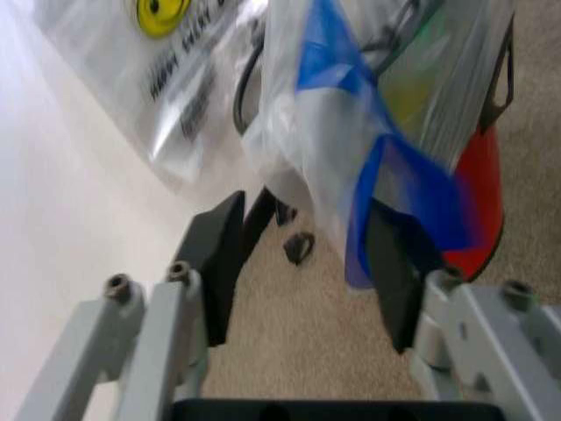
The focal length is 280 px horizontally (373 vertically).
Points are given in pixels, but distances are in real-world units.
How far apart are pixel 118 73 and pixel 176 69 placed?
0.297 feet

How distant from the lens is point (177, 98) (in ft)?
1.49

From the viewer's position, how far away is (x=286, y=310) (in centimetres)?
49.2

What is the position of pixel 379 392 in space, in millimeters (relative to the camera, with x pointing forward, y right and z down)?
(342, 120, 163)

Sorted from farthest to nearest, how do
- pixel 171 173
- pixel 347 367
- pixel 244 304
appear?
pixel 244 304 > pixel 171 173 > pixel 347 367

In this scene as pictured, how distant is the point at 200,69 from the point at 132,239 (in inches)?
9.78

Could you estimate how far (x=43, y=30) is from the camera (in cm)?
33.1

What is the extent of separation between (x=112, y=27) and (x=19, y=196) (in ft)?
0.74

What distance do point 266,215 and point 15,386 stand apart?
0.47m

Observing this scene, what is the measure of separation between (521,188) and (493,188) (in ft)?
0.27

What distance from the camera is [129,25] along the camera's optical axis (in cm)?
41.1

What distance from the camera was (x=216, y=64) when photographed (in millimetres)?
488

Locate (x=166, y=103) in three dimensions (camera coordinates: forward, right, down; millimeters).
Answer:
(446, -175, -127)

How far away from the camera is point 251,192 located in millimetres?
601

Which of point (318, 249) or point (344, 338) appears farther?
point (318, 249)

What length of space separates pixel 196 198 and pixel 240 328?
20.3 cm

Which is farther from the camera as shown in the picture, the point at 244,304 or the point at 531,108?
the point at 244,304

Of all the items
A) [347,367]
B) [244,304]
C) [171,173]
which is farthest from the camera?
[244,304]

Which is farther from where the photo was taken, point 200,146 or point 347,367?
point 200,146

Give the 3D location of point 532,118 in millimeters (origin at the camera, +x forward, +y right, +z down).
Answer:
(374, 332, -91)

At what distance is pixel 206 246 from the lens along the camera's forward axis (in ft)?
0.33

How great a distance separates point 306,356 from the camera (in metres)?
0.42

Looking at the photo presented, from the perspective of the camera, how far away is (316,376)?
40.0 cm
